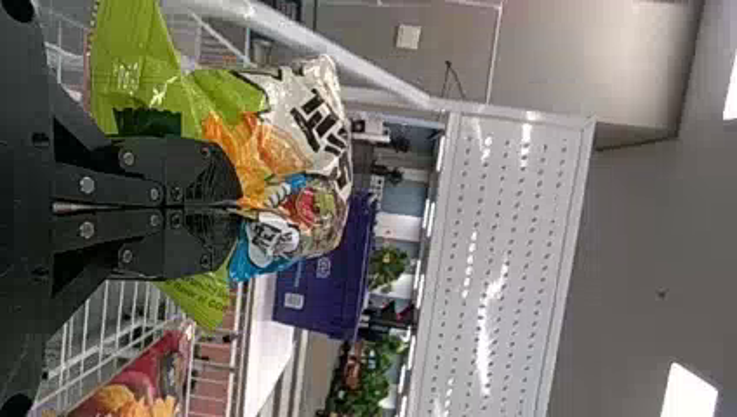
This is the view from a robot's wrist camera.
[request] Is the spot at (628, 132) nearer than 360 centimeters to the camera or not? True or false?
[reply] True
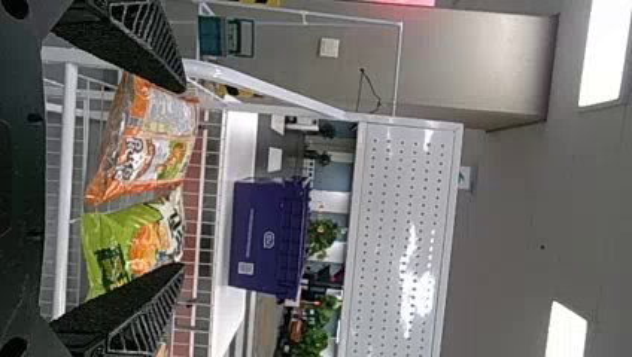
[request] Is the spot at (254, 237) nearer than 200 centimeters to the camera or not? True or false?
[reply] True
